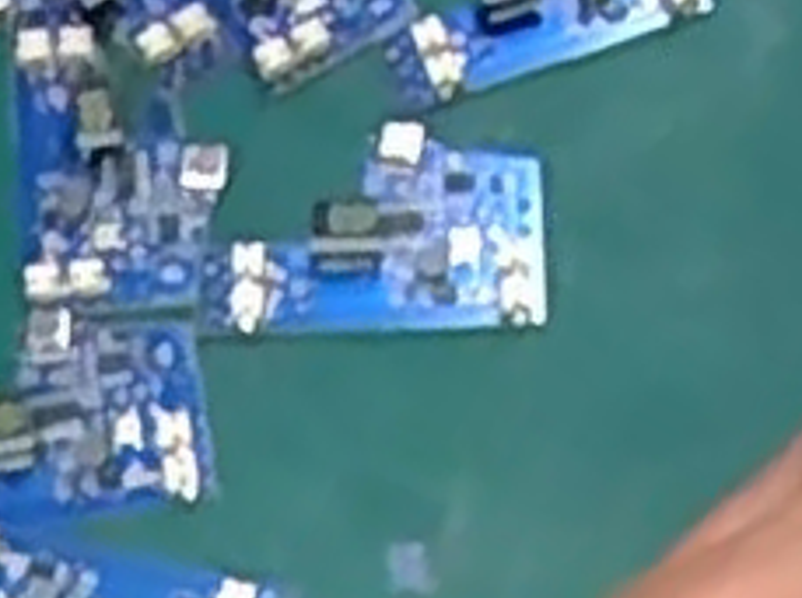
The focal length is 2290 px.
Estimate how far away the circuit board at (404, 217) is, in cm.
39.7
